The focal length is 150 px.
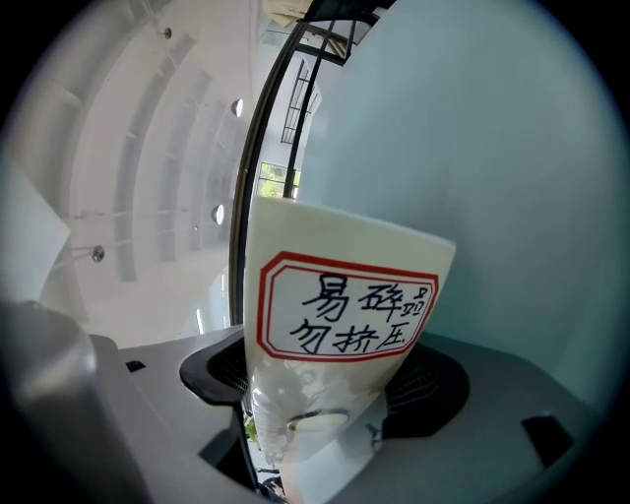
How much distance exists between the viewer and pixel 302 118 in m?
0.610

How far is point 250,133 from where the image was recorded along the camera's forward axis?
0.547 meters

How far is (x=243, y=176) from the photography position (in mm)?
598

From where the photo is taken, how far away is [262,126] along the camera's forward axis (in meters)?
0.555

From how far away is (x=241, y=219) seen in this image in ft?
2.113

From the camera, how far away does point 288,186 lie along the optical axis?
2.480 ft

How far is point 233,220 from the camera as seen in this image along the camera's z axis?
63.3 centimetres

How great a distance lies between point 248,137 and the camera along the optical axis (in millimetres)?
551
